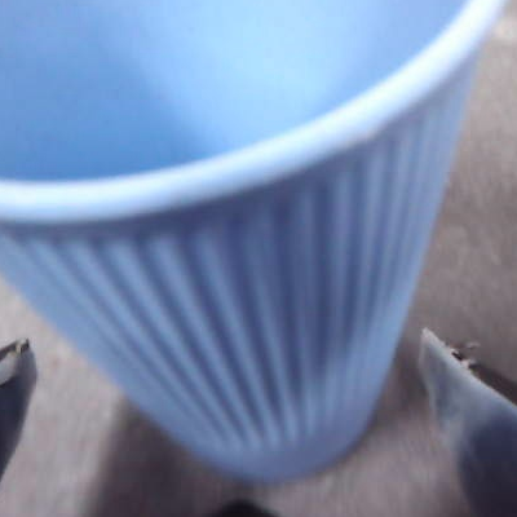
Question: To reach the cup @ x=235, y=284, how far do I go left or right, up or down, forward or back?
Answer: Travel 0 mm right, 45 mm up and 57 mm back.

